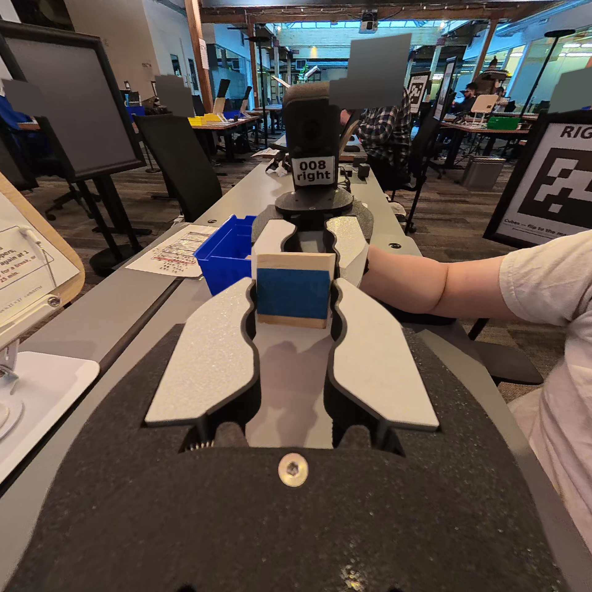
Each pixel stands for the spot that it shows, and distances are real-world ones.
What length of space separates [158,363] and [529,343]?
1902 millimetres

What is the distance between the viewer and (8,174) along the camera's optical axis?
73.2 cm

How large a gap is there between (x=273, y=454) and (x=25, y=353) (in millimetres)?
546

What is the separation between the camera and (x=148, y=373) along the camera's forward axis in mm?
73

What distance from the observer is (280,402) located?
0.339m

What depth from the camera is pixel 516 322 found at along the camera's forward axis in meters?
1.523

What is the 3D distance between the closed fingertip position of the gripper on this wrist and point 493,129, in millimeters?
4789

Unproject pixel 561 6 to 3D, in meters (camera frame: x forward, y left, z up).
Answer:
(4.244, -4.538, 4.939)

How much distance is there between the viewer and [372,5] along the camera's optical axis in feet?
14.140

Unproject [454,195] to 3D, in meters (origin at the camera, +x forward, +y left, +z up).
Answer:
(3.415, -2.173, 1.384)

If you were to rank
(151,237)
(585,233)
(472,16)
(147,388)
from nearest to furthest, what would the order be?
1. (147,388)
2. (585,233)
3. (151,237)
4. (472,16)

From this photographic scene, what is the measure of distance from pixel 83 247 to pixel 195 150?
1587 millimetres

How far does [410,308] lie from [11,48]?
0.990 m

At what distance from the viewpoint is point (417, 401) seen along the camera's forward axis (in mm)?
68

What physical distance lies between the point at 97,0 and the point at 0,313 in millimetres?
8180

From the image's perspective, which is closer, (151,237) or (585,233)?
(585,233)

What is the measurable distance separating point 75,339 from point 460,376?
0.628 m

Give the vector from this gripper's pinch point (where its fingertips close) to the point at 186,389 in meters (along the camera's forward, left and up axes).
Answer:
(-0.076, 0.029, -0.034)

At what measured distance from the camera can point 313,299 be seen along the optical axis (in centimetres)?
12.7

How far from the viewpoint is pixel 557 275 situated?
29.9 centimetres

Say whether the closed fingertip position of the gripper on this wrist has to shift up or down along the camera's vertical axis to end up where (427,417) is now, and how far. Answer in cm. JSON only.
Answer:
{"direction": "down", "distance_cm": 3.9}

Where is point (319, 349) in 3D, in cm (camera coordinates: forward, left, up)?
(41.4, -3.9, -8.9)

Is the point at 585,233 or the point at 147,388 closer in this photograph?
the point at 147,388

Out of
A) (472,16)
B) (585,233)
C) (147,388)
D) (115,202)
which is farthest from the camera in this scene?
(472,16)

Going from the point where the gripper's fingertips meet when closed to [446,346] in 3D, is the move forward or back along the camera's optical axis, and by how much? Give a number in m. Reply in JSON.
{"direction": "forward", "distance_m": 0.280}

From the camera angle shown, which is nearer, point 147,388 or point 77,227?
point 147,388

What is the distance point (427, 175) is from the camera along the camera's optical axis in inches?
165.71
